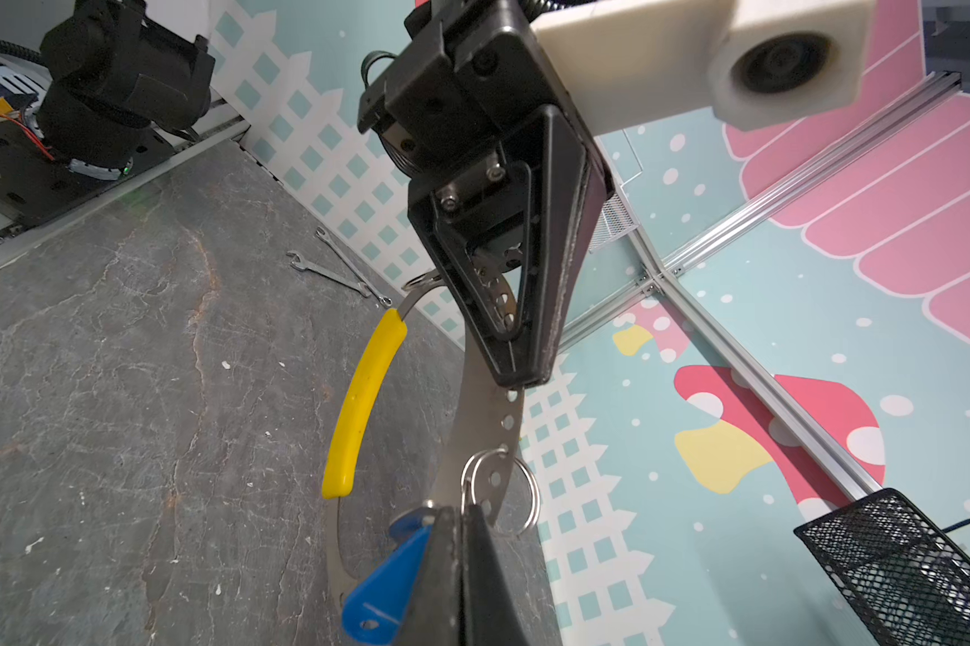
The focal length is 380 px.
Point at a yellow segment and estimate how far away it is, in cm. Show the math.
Location: (720, 451)
Edges: (691, 472), (744, 432)
Size in pixels = √((744 - 691)² + (472 - 432)²) = 66 px
Actual size ≈ 9.7 cm
Depth = focal length · actual size / size in pixels = 380 · 9.7 / 66 = 55.8 cm
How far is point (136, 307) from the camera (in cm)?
31.5
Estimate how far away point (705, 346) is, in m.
0.69
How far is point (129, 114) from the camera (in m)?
0.31
